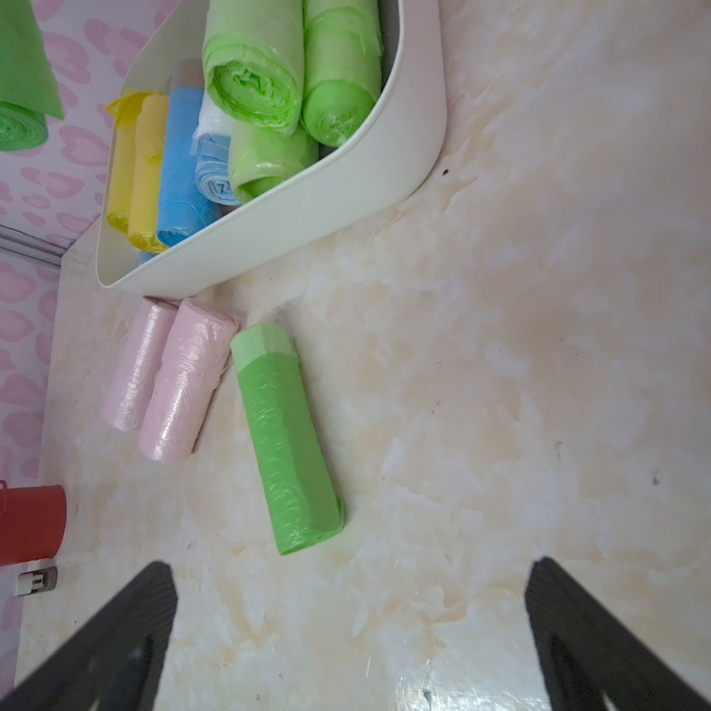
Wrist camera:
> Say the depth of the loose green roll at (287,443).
10.3 inches
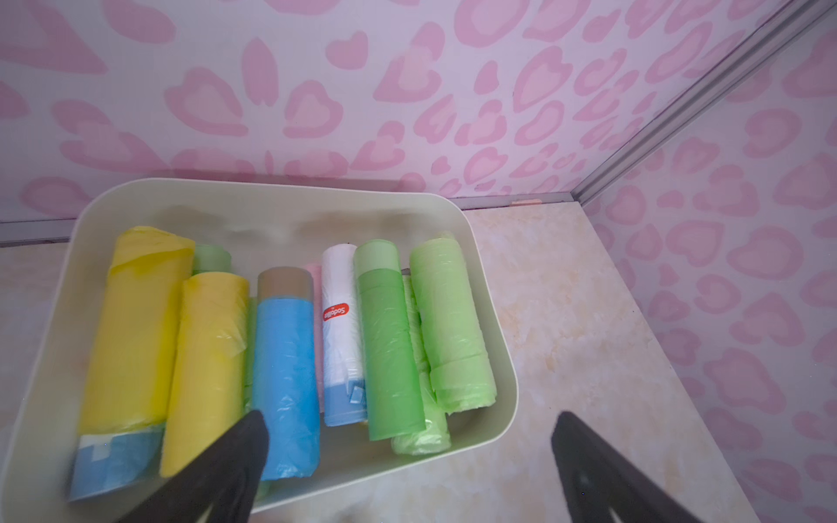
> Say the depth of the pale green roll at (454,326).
9.3 inches
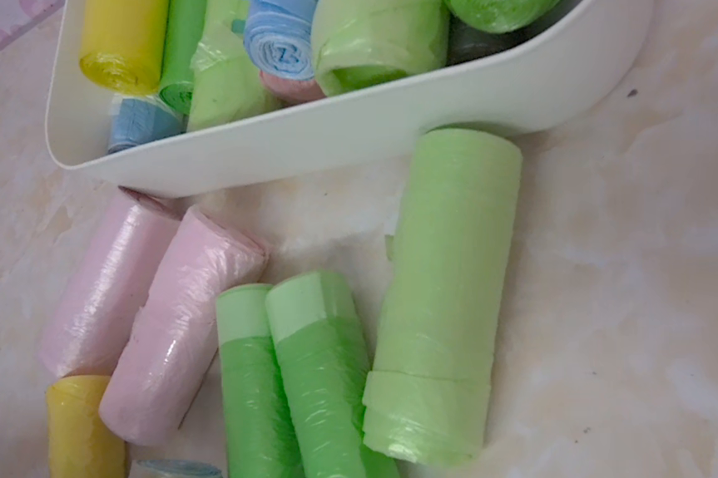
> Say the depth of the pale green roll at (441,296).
9.3 inches
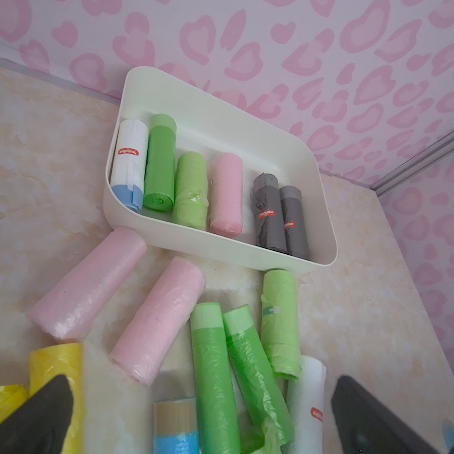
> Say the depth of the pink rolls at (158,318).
11.2 inches
